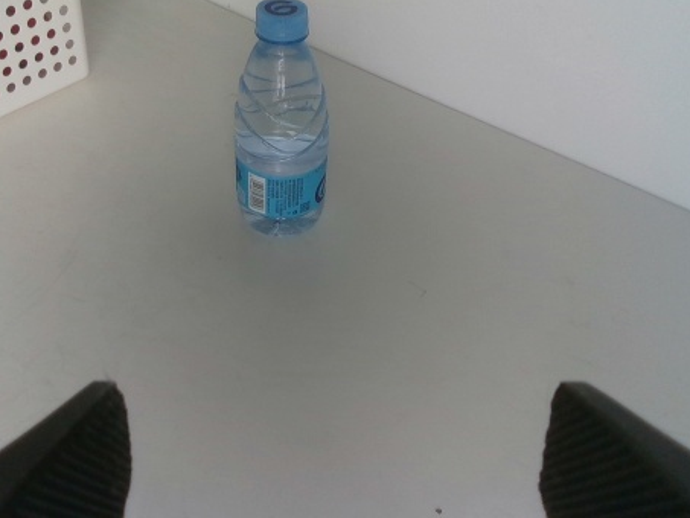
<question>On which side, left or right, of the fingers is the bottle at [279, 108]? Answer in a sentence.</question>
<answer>I'd say left.</answer>
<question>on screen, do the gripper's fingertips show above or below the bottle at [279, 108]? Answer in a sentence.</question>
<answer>The gripper's fingertips appear below the bottle at [279, 108] in the photo.</answer>
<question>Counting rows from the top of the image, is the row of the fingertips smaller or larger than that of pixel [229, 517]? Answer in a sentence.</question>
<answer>The row number is smaller for the fingertips.</answer>
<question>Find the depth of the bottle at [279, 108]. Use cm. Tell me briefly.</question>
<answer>Estimated at 44.7 cm.</answer>
